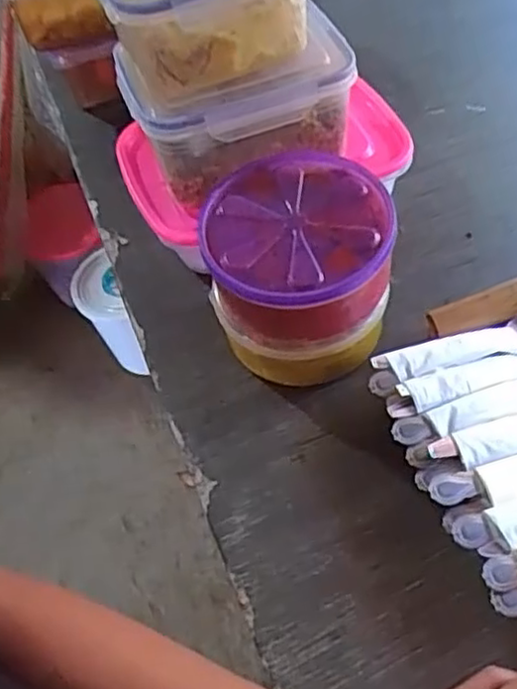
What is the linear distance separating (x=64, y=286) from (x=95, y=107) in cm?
106.9

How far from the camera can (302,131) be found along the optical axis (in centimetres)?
56.5

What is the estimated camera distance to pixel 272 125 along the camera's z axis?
545 mm

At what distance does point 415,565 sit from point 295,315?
0.191 m

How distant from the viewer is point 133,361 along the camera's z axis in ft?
5.730

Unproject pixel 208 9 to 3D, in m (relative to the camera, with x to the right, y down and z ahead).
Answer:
(-0.033, -0.229, 0.480)

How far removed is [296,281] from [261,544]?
0.621 ft

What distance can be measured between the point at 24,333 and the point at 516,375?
165.2cm

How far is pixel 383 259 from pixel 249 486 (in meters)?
0.195

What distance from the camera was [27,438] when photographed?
172.5 centimetres

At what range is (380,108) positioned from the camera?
621mm

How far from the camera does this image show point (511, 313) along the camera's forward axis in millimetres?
542

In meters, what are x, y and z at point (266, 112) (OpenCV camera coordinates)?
(0.007, -0.176, 0.528)

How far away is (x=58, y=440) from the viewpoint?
1.708m

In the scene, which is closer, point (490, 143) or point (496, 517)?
point (496, 517)

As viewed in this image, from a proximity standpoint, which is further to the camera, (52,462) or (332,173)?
(52,462)

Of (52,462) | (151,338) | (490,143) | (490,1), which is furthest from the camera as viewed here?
(52,462)

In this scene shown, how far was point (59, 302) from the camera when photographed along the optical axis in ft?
6.155

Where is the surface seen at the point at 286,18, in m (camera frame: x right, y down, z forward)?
(0.022, -0.241, 0.514)

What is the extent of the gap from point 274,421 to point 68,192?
1.406 m

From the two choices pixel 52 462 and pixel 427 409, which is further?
pixel 52 462

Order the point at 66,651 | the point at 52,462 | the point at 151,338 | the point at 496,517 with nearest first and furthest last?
the point at 66,651 < the point at 496,517 < the point at 151,338 < the point at 52,462

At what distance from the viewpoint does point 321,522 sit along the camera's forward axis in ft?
1.614
